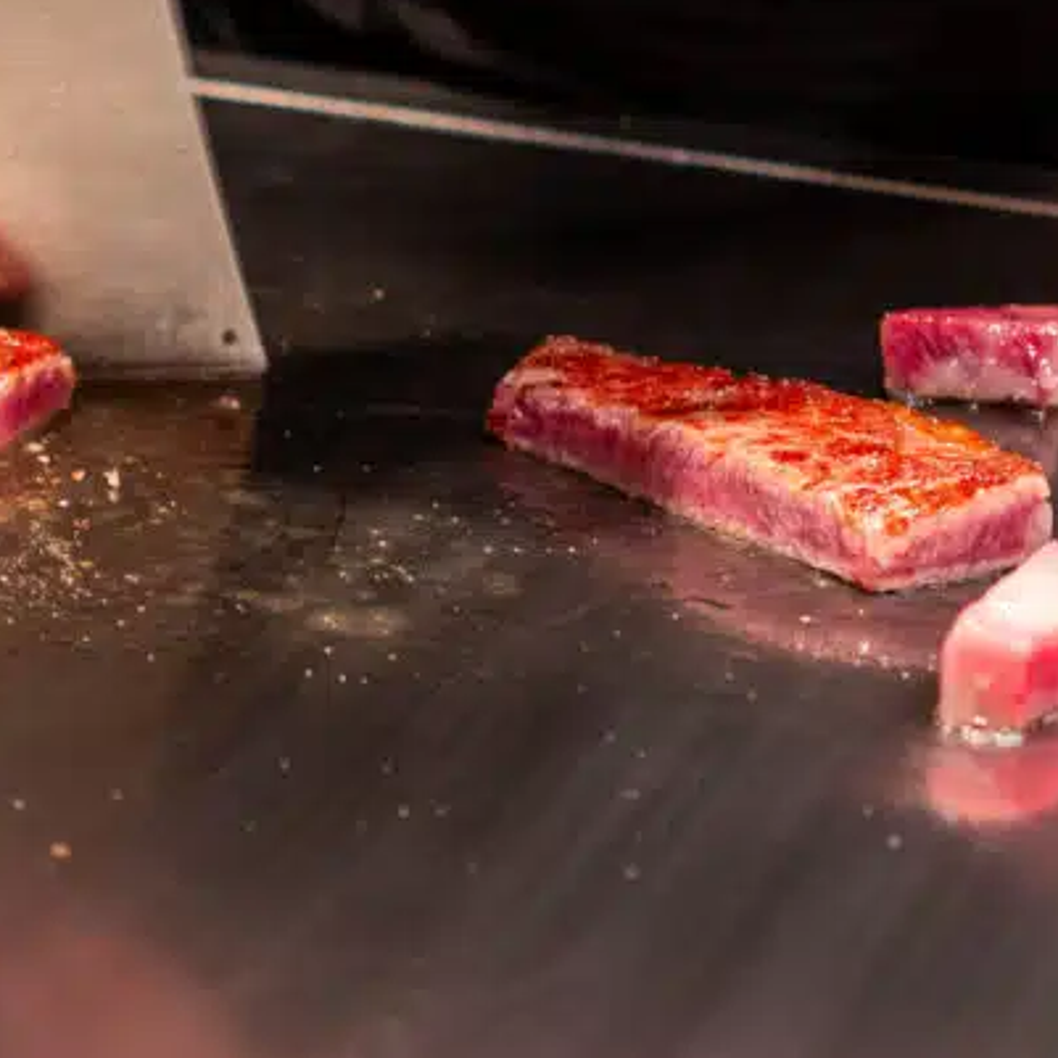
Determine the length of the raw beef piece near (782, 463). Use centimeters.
Probably 10.1 centimetres.
